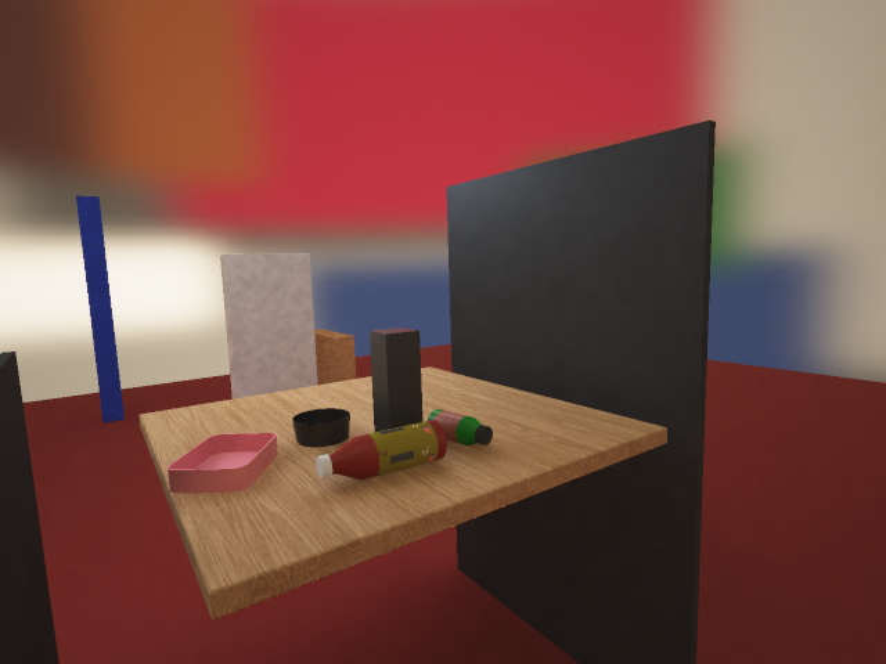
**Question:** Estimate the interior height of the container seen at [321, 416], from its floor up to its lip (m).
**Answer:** 0.038 metres.

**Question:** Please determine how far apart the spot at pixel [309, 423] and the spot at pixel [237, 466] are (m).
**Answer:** 0.172 metres.

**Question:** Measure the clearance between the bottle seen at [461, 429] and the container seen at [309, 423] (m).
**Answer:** 0.136 metres.

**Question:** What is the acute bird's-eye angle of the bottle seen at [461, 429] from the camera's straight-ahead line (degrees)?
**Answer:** 46 deg.

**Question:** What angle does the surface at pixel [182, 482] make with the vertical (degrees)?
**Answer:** 0 deg.

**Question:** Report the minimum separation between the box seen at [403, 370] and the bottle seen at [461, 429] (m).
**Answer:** 0.036 metres.

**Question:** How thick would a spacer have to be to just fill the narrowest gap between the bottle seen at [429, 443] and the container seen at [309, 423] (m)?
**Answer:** 0.121 metres.

